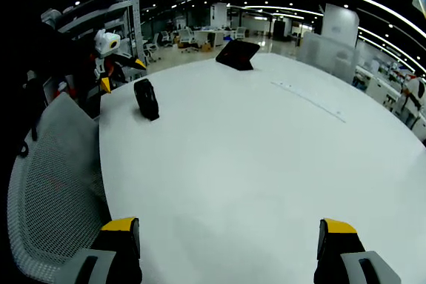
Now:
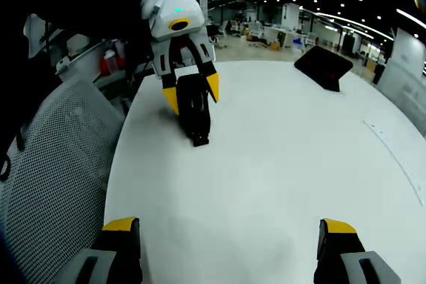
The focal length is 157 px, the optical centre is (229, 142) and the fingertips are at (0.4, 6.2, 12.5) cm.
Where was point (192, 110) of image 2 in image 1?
[147, 100]
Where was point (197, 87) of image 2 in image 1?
[148, 86]
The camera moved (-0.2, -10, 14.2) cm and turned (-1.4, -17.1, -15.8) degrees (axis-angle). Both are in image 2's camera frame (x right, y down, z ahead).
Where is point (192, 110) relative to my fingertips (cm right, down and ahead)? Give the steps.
Match in image 1: (147, 100)
Lens distortion: too large to triangulate
Depth by eye ~ 22.2 cm
Right of the camera ~ -5.4 cm
Down from the camera ~ -4.6 cm
Offset = (right, down, depth) - fingertips = (-5.4, -4.6, 22.2) - (0.4, 6.2, 12.5) = (-5.8, -10.8, 9.7) cm
Would closing now pinch that exact spot? no
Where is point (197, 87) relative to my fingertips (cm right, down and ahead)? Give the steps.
Match in image 1: (148, 86)
Lens distortion: too large to triangulate
Depth by eye ~ 22.1 cm
Right of the camera ~ -4.7 cm
Down from the camera ~ -8.3 cm
Offset = (right, down, depth) - fingertips = (-4.7, -8.3, 22.1) - (0.4, 6.2, 12.5) = (-5.1, -14.5, 9.6) cm
Would closing now pinch that exact spot? no
